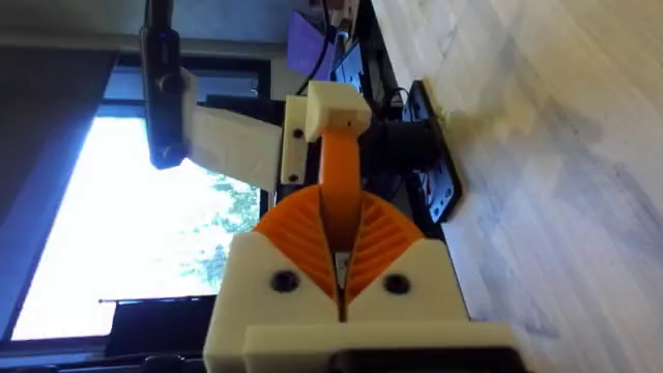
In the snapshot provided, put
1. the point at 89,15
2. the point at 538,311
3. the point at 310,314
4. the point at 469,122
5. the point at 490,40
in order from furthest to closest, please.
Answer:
the point at 89,15 → the point at 469,122 → the point at 490,40 → the point at 538,311 → the point at 310,314

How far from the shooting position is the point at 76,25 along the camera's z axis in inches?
98.84

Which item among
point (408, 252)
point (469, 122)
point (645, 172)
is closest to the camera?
point (408, 252)

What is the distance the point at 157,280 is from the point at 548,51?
8.297ft

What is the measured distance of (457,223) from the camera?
0.425 m

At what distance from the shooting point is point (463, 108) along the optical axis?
41.4 cm

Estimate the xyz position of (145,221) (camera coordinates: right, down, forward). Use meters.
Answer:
(-1.219, 0.259, 2.424)

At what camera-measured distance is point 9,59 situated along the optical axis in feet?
7.904

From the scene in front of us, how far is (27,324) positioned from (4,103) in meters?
1.294

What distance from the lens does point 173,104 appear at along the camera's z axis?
1.045 ft

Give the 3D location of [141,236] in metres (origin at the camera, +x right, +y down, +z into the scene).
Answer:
(-1.227, 0.353, 2.389)

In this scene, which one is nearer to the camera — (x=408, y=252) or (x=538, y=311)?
(x=408, y=252)

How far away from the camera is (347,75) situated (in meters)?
0.916

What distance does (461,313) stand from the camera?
13.1cm

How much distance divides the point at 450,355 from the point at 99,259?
2.638 metres

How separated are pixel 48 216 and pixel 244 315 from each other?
243.6 cm

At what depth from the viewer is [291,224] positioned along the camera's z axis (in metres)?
0.168

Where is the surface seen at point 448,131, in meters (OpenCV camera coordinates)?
(0.133, -0.059, 0.451)

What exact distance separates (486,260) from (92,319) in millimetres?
2446

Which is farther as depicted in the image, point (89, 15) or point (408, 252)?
point (89, 15)

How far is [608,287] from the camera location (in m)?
0.233

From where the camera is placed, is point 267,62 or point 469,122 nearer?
point 469,122

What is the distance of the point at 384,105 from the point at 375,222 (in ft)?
1.685
